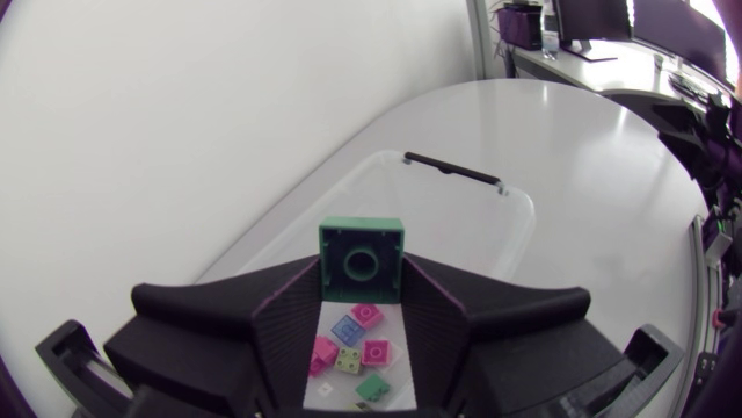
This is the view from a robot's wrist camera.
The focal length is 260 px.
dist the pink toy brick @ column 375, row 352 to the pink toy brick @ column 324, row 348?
About 2.5 inches
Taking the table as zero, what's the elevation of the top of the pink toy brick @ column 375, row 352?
About 0.8 inches
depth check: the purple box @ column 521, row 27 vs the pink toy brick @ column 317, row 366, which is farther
The purple box
